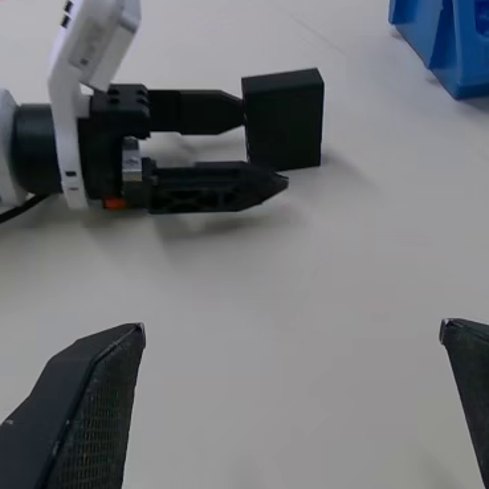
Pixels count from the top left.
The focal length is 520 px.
The real width of the small black box is roughly 4.6 centimeters.
